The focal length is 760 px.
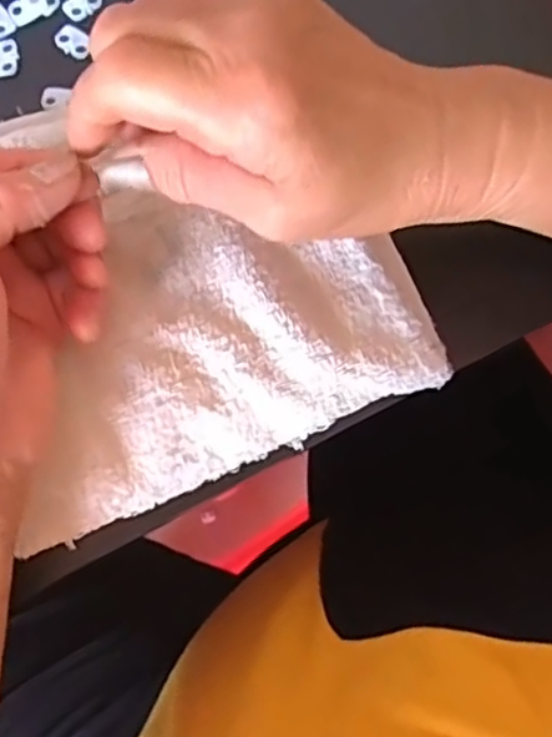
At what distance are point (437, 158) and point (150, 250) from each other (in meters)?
0.13

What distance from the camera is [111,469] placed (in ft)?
0.94

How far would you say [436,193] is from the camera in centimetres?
23.9

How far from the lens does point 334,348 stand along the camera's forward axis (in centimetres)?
29.5

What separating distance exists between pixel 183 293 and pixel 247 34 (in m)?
0.12

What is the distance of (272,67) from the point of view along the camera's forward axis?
0.657 ft

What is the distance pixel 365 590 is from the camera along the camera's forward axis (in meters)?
0.56

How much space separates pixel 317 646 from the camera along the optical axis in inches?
11.97

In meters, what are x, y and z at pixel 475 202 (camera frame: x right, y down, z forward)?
(0.064, -0.054, 0.246)

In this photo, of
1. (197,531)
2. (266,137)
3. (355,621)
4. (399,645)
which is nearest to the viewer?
(266,137)

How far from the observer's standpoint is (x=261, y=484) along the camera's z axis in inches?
40.38

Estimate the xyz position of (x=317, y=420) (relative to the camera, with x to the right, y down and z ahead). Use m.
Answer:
(0.016, 0.020, 0.300)

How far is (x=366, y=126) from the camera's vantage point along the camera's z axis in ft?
0.73

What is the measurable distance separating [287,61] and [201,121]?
29 mm

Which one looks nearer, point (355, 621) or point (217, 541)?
point (355, 621)

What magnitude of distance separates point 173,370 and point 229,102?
0.12m

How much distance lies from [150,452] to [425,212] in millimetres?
133

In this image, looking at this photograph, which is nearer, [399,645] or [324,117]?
[324,117]

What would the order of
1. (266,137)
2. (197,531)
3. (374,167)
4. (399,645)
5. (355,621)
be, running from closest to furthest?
(266,137) < (374,167) < (399,645) < (355,621) < (197,531)

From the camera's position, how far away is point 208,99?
0.21 meters

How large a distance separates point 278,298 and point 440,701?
148mm

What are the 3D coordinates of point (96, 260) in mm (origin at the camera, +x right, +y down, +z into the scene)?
(-64, -39, 265)
